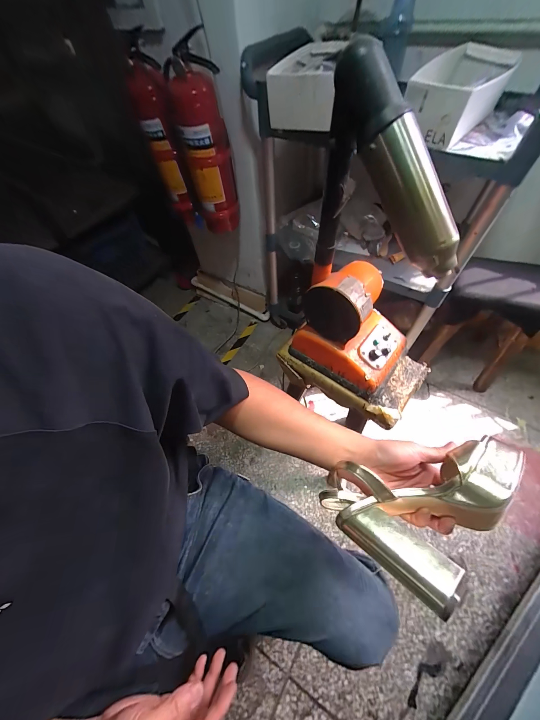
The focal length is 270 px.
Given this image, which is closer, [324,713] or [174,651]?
[174,651]

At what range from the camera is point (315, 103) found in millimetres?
715

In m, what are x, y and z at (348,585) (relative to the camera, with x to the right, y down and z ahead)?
(0.121, 0.346, 0.412)

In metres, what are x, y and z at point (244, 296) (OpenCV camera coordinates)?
(-0.132, -0.335, 1.411)

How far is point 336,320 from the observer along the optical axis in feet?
3.873

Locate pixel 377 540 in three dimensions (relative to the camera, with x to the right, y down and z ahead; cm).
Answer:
(12.4, 20.9, 31.2)

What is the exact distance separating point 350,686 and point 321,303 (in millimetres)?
1193

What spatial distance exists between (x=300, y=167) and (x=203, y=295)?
0.776 m

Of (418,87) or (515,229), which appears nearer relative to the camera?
(418,87)

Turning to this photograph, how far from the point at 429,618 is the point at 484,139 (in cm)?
125.7

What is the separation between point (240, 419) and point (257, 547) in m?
0.200

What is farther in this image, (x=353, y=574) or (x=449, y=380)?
(x=449, y=380)

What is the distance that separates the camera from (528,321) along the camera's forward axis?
0.862 metres

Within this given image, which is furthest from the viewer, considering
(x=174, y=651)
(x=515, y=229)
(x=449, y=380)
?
(x=449, y=380)

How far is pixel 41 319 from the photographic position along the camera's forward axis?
0.558 feet

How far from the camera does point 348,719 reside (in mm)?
687

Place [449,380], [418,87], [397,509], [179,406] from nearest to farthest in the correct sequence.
[179,406] < [397,509] < [418,87] < [449,380]

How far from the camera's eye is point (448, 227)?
1.043 feet

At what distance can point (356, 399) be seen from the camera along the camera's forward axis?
0.624 meters

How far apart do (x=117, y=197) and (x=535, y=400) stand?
210.2 cm

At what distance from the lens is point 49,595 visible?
0.228 m

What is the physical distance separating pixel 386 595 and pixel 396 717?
1.958ft

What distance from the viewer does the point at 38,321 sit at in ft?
0.554
